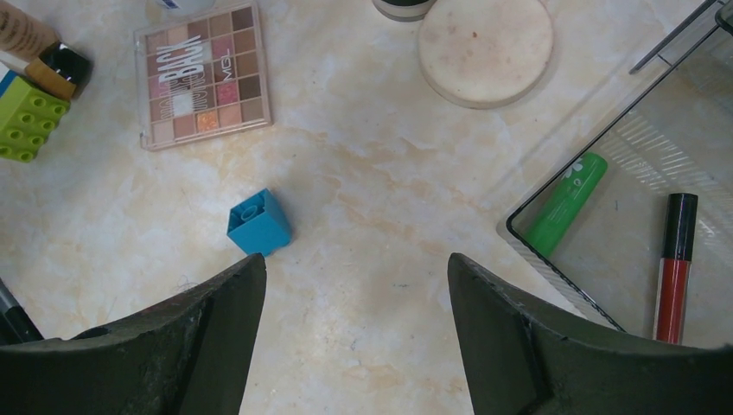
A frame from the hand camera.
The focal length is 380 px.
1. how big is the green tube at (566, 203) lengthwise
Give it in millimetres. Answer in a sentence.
Tip to tip, the green tube at (566, 203) measures about 66 millimeters.
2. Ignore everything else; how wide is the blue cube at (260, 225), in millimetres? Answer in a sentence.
Width-wise, the blue cube at (260, 225) comes in at 38 millimeters.
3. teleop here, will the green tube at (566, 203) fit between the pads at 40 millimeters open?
Yes
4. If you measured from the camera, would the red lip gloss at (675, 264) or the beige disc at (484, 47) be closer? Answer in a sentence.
Looking at the red lip gloss at (675, 264) and the beige disc at (484, 47), the camera sits closer to the red lip gloss.
